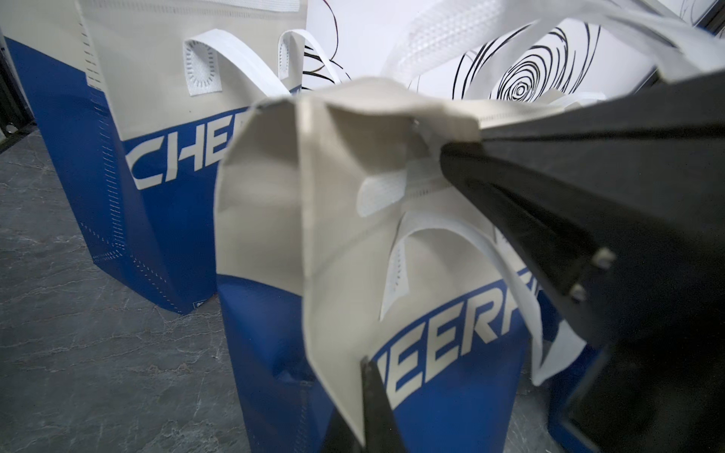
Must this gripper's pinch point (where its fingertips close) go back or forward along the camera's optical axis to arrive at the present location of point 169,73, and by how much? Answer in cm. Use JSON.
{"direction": "forward", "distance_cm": 4.5}

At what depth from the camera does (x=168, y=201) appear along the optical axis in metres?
0.17

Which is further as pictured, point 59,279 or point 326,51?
point 326,51

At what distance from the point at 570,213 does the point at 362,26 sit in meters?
0.50

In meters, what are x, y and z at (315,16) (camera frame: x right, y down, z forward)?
(-0.073, -0.329, 0.418)

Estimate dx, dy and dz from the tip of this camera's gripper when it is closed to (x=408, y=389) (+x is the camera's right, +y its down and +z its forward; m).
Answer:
(0.021, 0.016, 0.016)

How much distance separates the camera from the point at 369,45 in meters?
0.46

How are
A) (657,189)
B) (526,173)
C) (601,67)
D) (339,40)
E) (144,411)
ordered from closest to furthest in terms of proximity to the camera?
(657,189) → (526,173) → (144,411) → (339,40) → (601,67)

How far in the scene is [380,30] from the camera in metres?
0.45

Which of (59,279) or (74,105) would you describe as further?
(59,279)

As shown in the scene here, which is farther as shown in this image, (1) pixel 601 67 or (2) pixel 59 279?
(1) pixel 601 67

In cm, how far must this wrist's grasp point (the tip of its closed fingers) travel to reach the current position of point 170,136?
16.6

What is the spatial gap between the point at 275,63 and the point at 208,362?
10.25 inches

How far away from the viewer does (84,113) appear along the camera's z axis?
15.7 centimetres

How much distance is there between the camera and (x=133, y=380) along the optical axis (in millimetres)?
216

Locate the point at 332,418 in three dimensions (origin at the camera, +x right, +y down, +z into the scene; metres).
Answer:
(-0.007, 0.046, 0.066)

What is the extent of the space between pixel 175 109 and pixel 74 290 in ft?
0.76

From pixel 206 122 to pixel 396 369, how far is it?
7.25 inches

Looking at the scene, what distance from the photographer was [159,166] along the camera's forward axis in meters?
0.15

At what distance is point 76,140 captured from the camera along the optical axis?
17.0 cm

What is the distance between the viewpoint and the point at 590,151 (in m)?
0.06

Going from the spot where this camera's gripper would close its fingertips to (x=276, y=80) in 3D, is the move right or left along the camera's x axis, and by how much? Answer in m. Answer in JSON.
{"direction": "left", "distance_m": 0.055}

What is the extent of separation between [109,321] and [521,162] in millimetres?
343

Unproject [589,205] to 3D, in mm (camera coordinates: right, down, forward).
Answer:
(52, -5, 58)

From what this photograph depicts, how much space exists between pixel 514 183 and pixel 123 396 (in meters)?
0.31

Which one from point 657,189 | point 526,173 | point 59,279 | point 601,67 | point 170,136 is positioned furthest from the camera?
point 601,67

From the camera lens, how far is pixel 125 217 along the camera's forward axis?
0.629ft
